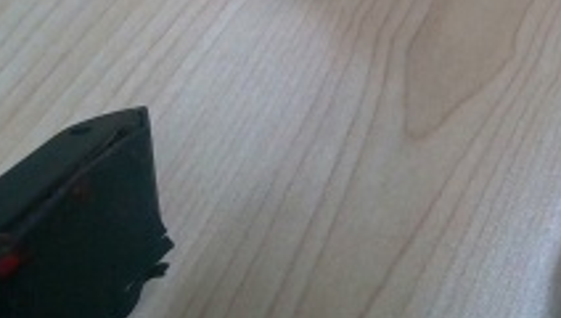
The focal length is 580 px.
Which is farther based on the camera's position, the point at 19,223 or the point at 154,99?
the point at 154,99

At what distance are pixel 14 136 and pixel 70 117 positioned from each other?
0.011 meters

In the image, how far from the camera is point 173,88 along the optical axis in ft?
0.432

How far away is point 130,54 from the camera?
0.450 feet

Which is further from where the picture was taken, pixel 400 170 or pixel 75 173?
pixel 400 170

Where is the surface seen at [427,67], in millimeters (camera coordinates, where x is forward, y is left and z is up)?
(127, -34, 21)

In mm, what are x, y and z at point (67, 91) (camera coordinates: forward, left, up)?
(134, 46, 15)

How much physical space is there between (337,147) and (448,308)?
39mm

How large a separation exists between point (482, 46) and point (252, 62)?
0.054 m

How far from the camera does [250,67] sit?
5.20 inches

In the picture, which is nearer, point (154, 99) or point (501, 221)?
point (501, 221)

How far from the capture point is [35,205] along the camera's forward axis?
0.071 meters

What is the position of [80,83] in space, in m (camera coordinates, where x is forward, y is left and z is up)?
(0.134, 0.044, 0.017)

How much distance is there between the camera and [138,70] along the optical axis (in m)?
0.135

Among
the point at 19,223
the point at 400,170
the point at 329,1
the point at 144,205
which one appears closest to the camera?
the point at 19,223

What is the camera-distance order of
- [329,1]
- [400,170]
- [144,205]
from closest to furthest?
[144,205] → [400,170] → [329,1]

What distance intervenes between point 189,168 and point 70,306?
0.049m

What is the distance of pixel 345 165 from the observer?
4.66 inches

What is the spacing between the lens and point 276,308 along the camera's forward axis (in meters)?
0.107

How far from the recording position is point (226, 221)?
0.116 m

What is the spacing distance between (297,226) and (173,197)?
26 millimetres

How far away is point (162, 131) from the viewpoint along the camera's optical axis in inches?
4.99
